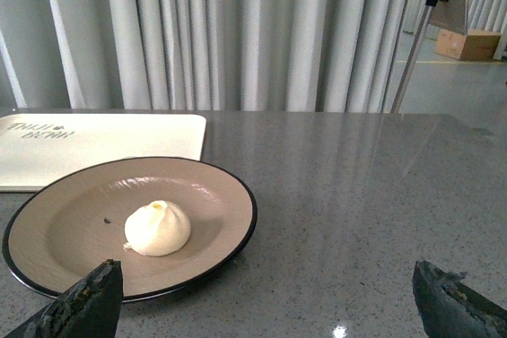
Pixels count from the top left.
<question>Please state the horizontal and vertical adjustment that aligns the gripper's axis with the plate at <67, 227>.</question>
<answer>left by 0.165 m, down by 0.131 m</answer>
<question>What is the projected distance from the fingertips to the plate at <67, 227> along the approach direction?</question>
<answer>0.201 m</answer>
